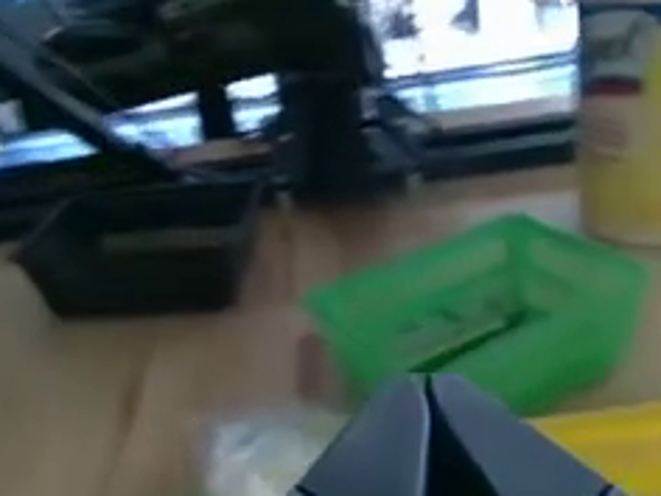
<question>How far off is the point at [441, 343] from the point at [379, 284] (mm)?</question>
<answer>Best guess: 50 mm.</answer>
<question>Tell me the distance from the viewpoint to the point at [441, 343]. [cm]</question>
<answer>Roughly 48.2 cm from the viewpoint.</answer>
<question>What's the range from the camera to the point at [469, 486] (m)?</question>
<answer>0.080 m or so.</answer>
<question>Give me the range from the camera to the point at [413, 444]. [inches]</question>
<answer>3.3 in from the camera.</answer>
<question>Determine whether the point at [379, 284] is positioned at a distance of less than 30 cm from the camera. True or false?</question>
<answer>false</answer>
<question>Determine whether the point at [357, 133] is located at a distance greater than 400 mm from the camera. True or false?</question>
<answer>true</answer>
